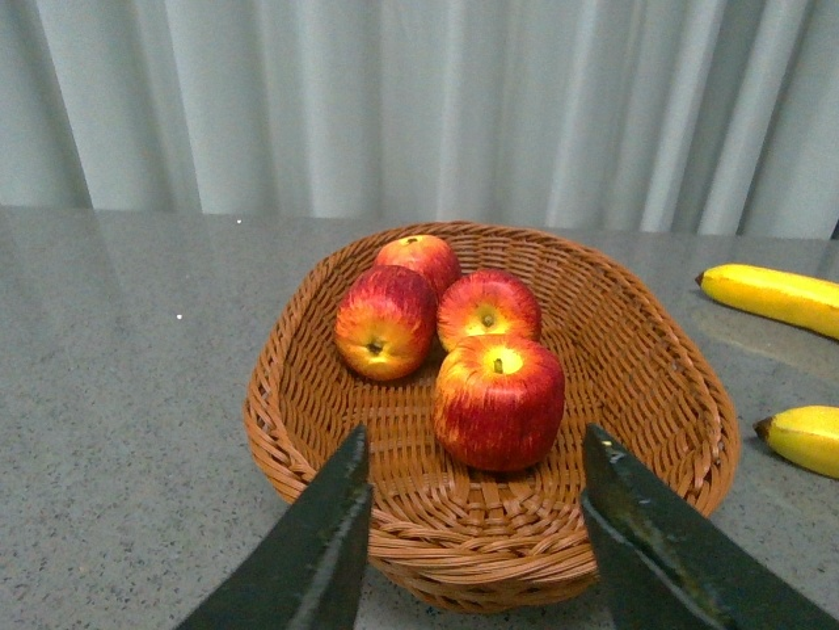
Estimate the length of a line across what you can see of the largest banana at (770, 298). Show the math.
True span ≈ 4.1 cm
Endpoints: (765, 315), (779, 270)
Span in the image = √((779 − 765)² + (315 − 270)²) = 47 px
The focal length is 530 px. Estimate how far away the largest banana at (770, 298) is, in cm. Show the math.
Depth = focal length × true span / span in the image = 530 × 4.1 / 47 = 46.2 cm
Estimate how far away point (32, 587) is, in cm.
23.1
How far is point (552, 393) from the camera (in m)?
0.249
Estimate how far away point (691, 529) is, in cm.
7.0
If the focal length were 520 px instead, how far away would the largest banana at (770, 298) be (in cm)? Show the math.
Depth = focal length × true span / span in the image = 520 × 4.1 / 47 = 45.4 cm
